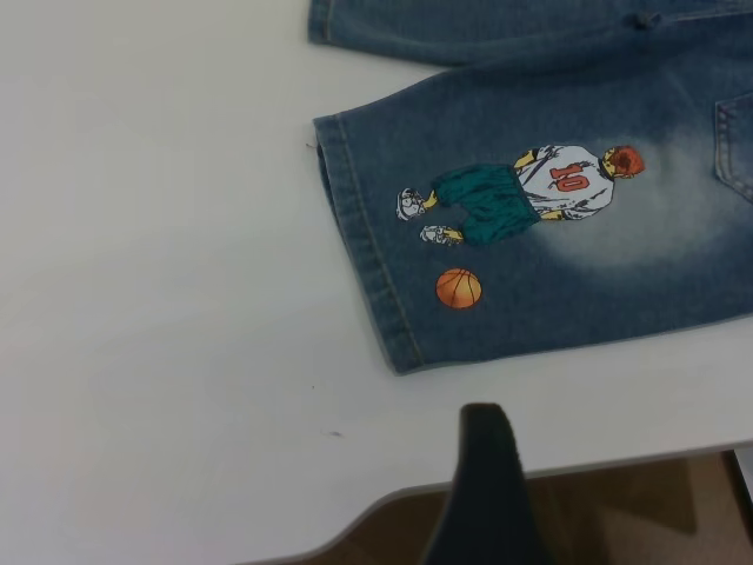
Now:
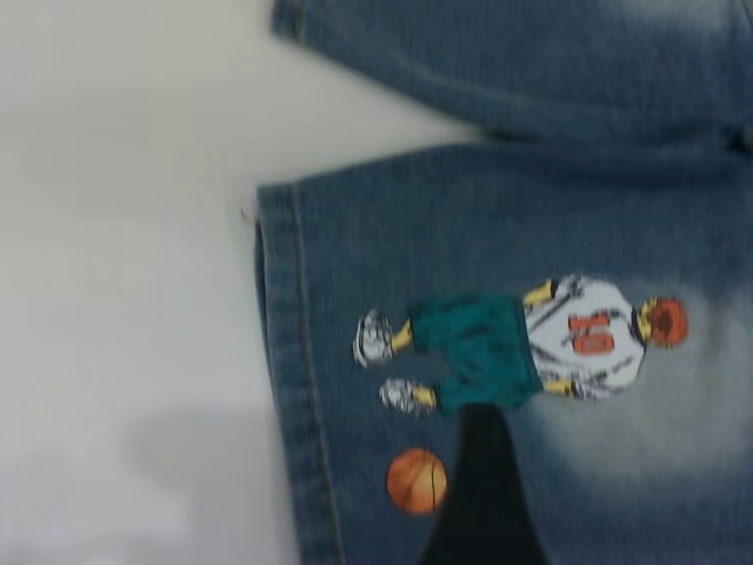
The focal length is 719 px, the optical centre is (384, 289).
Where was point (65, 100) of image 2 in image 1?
[178, 126]
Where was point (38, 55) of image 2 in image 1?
[158, 106]
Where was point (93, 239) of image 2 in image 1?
[207, 194]
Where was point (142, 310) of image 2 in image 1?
[243, 225]
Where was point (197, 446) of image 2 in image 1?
[290, 292]
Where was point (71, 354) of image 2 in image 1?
[204, 255]
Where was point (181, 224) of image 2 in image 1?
[258, 177]
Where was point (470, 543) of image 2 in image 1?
on the gripper
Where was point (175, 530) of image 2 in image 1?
[286, 337]
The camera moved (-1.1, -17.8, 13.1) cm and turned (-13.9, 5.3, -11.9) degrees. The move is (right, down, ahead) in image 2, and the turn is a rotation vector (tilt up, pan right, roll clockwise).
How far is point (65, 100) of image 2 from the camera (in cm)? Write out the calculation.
Same point in image 1: (178, 126)
Lens distortion: small
With the camera's turn undone = (178, 126) rotated by (13.9, -5.3, 11.9) degrees = (142, -134)
Disparity in y = -134 − 100 = -234 px
Pixels from centre = -134 − 289 = -423 px
Depth = (focal length × move down − pixels from centre × move ahead) / disparity = (719 × (-17.8) − (-423) × 13.1) / (-234) = (-12798.2 − (-5541.3)) / (-234) = -7256.9 / (-234) = 31.0 cm
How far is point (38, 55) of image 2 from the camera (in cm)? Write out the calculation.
Same point in image 1: (158, 106)
Lens distortion: small
With the camera's turn undone = (158, 106) rotated by (13.9, -5.3, 11.9) degrees = (122, -164)
Disparity in y = -164 − 55 = -219 px
Pixels from centre = -164 − 289 = -453 px
Depth = (focal length × move down − pixels from centre × move ahead) / disparity = (719 × (-17.8) − (-453) × 13.1) / (-219) = (-12798.2 − (-5934.3)) / (-219) = -6863.9 / (-219) = 31.3 cm
